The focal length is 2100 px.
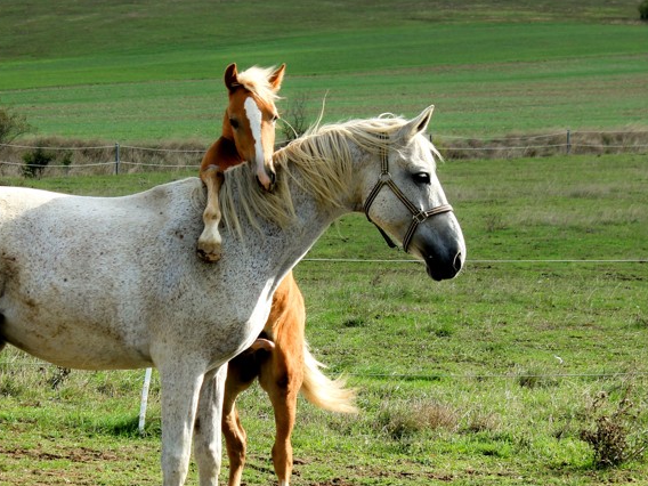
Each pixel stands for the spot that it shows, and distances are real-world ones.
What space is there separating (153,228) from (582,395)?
29.7ft

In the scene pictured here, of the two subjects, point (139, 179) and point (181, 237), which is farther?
point (139, 179)

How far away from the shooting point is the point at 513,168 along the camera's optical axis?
62663mm

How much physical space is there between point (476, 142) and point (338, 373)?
49524 mm

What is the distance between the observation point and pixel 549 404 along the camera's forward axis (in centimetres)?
1983

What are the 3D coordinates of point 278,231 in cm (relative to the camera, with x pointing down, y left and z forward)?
(-7, 25, 1188)

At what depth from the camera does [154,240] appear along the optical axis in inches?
457

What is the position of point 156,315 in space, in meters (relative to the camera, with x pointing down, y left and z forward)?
(0.39, 0.91, 11.41)

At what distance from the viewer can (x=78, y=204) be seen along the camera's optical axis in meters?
12.0

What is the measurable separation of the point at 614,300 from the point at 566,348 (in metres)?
5.64

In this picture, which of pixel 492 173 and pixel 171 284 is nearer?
pixel 171 284

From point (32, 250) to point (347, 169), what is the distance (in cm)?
186

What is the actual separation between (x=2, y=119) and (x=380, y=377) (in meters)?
44.0

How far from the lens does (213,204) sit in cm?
1153

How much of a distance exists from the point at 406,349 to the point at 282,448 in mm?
12344

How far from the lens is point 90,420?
59.4 feet

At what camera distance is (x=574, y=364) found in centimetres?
2374

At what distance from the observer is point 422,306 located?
1188 inches

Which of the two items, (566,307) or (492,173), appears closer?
(566,307)

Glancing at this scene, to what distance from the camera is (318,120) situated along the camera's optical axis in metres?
12.4

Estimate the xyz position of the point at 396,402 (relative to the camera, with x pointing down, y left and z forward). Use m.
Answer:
(1.47, -0.67, 19.39)

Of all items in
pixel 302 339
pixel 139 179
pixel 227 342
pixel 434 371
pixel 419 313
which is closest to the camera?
pixel 227 342

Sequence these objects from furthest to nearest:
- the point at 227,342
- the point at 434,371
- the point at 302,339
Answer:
the point at 434,371, the point at 302,339, the point at 227,342
